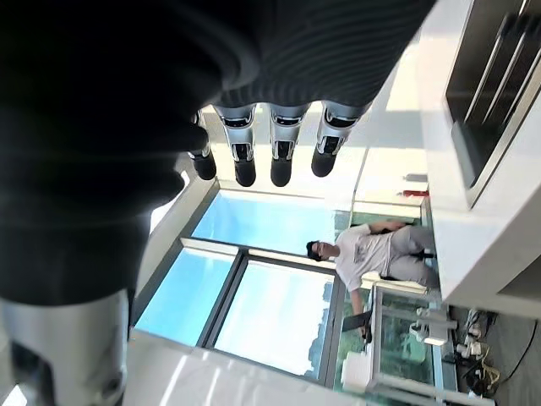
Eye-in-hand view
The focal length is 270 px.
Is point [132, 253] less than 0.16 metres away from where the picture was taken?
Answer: yep
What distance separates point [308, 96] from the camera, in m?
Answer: Somewhere near 0.090 metres.
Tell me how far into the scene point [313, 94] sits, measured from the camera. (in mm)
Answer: The depth is 88 millimetres.
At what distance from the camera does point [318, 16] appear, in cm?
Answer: Roughly 6.8 centimetres from the viewpoint.
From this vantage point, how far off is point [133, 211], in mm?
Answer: 62 millimetres from the camera.
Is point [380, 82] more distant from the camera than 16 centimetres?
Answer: nope
